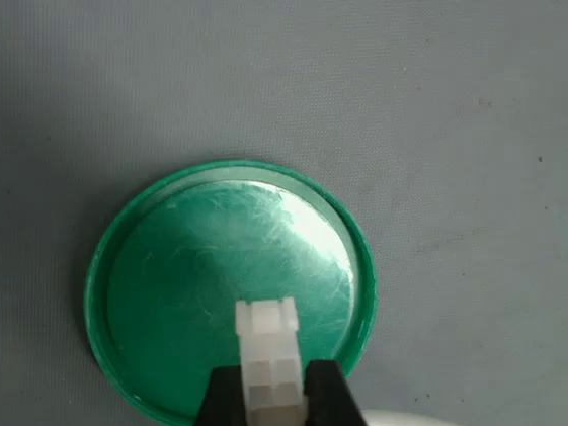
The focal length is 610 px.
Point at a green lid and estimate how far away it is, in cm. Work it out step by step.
Location: (224, 272)
Endpoints: (87, 334), (364, 238)
Span in the image = sqrt((364 - 87)^2 + (334 - 238)^2) = 293 px
Physical span ≈ 8.4 cm
Depth = focal length * physical span / span in the image = 610 * 8.4 / 293 = 17.5 cm
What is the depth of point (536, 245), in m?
0.189
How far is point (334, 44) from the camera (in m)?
0.167
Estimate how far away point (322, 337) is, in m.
0.186
